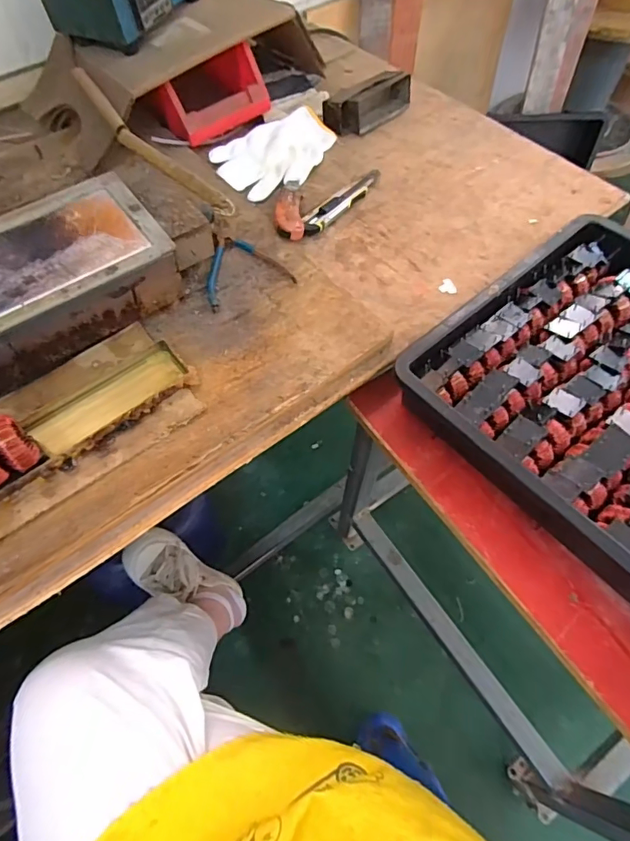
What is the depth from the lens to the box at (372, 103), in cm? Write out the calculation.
Opposite edges: (323, 121), (410, 82)
Physical size parallel to the image plane ≈ 15.8 cm
Apparent size = √((410 − 323)² + (121 − 82)²) = 95 px
Focal length ≈ 470 px
Depth = focal length × physical size ÷ apparent size = 470 × 15.8 ÷ 95 = 78.2 cm
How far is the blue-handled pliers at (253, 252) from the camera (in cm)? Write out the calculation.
Opposite edges: (206, 279), (297, 279)
Physical size parallel to the image plane ≈ 11.6 cm
Apparent size = 297 − 206 = 91 px
Depth = focal length × physical size ÷ apparent size = 470 × 11.6 ÷ 91 = 59.9 cm
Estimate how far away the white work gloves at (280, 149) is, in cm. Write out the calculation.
Opposite edges: (226, 183), (331, 130)
Physical size parallel to the image plane ≈ 18.4 cm
Apparent size = √((331 − 226)² + (183 − 130)²) = 118 px
Depth = focal length × physical size ÷ apparent size = 470 × 18.4 ÷ 118 = 73.3 cm
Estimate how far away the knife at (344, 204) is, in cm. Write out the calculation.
Opposite edges: (304, 230), (379, 175)
Physical size parallel to the image plane ≈ 13.6 cm
Apparent size = √((379 − 304)² + (230 − 175)²) = 93 px
Depth = focal length × physical size ÷ apparent size = 470 × 13.6 ÷ 93 = 68.7 cm
